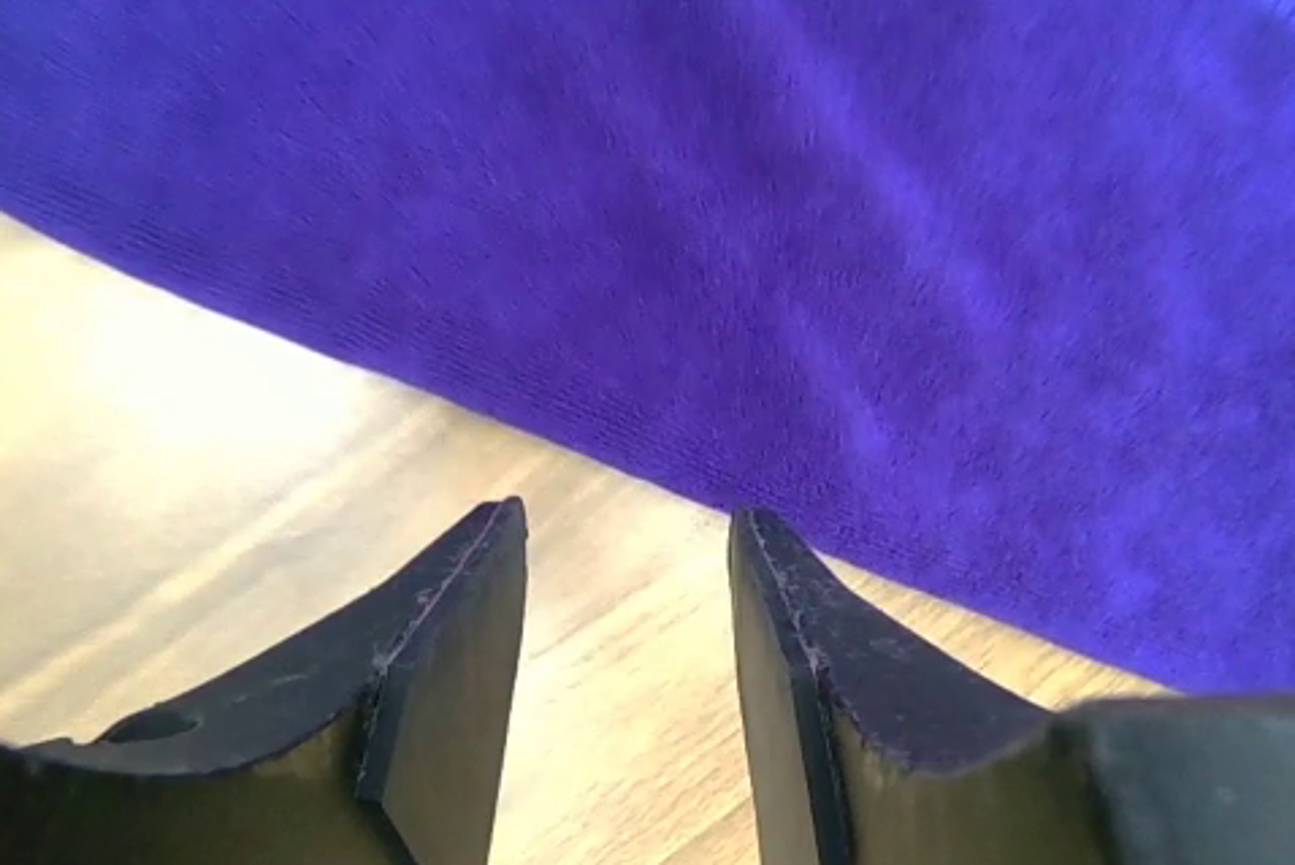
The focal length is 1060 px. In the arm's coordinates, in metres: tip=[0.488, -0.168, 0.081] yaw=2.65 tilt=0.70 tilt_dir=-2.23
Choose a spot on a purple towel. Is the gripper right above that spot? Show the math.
Purple towel: pixel (919, 150)
Where the gripper would land: (594, 434)
Offset right in the image ~ 0.063 m
Offset up in the image ~ 0.053 m
Image right, in the arm's axes = (cos(yaw), sin(yaw)) = (cos(2.65), sin(2.65)) = (-0.882, 0.472)
Image up, in the arm's axes = (-sin(yaw), cos(yaw)) = (-0.472, -0.882)
Move = offset right * image right + offset up * image up = 0.063 * (-0.882, 0.472) + 0.053 * (-0.472, -0.882) = (-0.081, -0.017) m
Target = tip + move = (0.488, -0.168) + (-0.081, -0.017) = (0.407, -0.185) m
Distance to move = sqrt((-0.081)**2 + (-0.017)**2) = 0.083 m
Lined up (within 0.02 m)? 0.083 >= 0.02, so no
